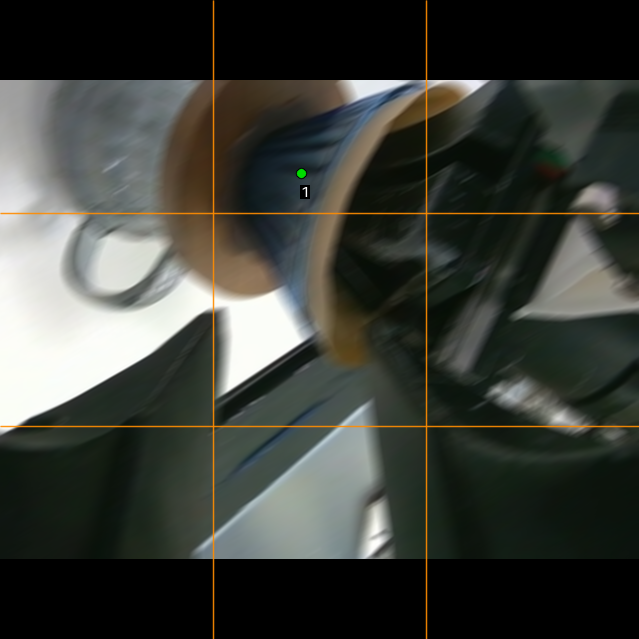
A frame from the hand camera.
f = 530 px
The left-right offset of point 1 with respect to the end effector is 0.1 inches to the right.
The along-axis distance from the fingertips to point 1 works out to 1.6 inches.
